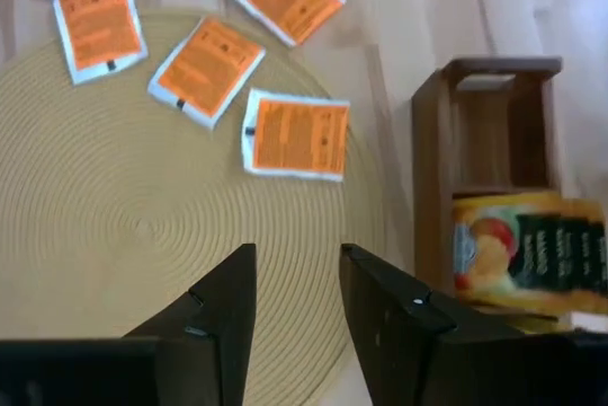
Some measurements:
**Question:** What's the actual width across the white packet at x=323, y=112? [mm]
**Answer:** 81 millimeters

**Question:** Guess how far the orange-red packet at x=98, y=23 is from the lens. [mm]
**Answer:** 306 millimeters

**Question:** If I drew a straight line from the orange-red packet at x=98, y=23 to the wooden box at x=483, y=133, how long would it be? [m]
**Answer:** 0.327 meters

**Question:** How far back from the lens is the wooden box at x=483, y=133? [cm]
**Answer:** 28.0 centimeters

